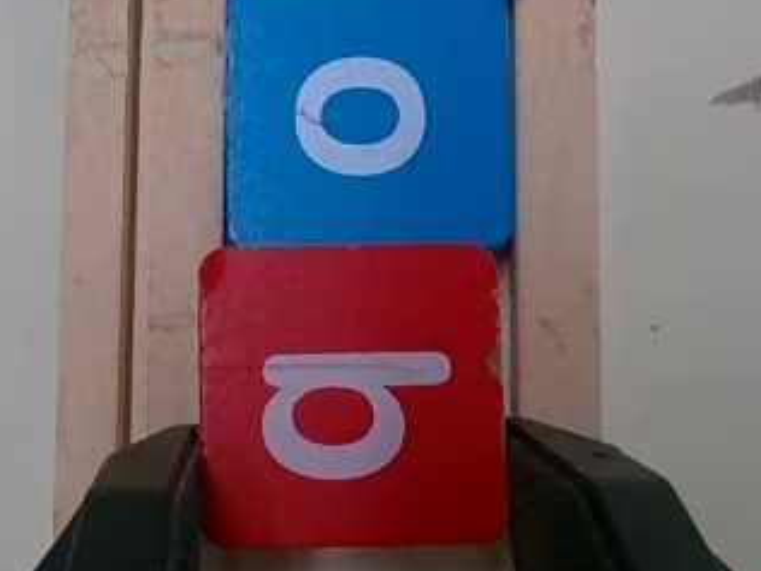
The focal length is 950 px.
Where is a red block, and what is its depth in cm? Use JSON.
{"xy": [352, 432], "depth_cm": 9.4}
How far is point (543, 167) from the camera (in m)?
0.113
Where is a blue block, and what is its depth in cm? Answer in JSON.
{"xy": [369, 83], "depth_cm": 10.6}
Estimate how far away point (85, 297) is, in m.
0.116
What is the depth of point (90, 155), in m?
0.115
